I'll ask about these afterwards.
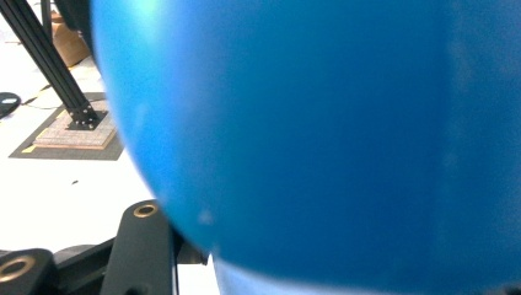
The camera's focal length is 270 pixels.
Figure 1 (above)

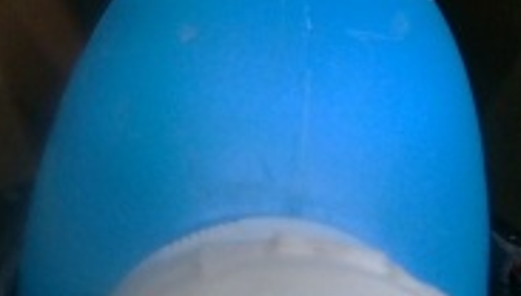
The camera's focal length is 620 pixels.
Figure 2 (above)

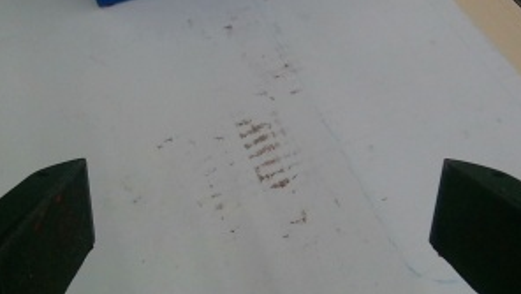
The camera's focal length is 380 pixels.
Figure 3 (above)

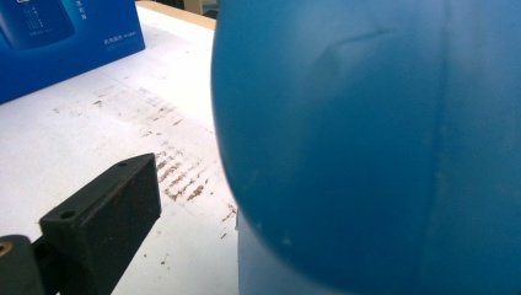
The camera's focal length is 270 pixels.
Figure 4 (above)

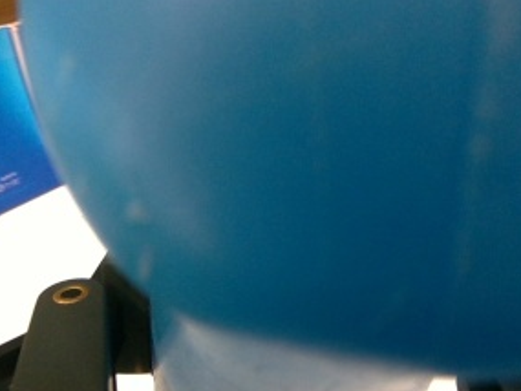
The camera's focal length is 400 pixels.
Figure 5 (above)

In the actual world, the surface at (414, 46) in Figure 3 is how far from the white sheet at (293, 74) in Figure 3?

0.13 m.

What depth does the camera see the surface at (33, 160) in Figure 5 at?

0.36 m.

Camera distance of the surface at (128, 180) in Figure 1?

1.25 m.

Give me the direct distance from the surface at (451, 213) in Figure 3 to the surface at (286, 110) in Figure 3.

0.27 m.

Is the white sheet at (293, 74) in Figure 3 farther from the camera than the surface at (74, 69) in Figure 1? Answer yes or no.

No.

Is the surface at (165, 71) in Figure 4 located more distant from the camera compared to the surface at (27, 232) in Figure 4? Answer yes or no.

Yes.

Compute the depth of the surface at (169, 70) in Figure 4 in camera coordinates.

0.36 m.

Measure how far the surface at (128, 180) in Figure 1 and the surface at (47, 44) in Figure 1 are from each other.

0.71 m.

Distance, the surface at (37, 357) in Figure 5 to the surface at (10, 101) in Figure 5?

0.33 m.

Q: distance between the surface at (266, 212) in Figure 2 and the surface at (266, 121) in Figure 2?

0.01 m.

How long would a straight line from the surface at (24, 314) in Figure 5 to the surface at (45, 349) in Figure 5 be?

0.30 m.

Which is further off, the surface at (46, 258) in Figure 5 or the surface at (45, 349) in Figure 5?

The surface at (46, 258) in Figure 5.

